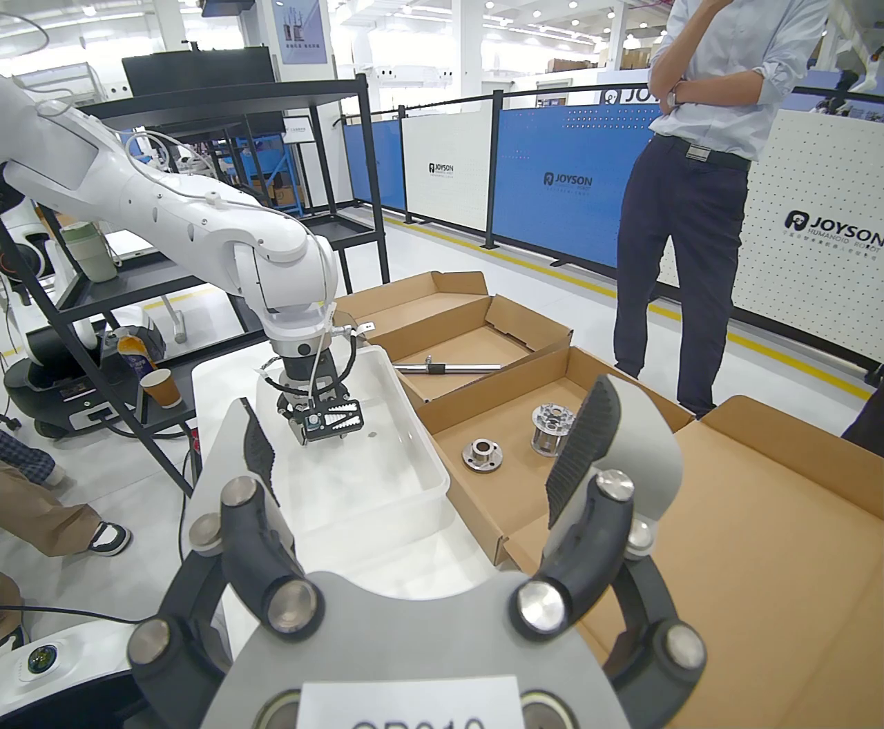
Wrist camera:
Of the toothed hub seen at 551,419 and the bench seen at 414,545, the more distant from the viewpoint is the toothed hub.
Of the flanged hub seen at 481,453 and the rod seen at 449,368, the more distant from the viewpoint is the rod.
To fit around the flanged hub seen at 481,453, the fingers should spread 2 in.
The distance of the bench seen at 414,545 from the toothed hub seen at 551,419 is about 9 in.
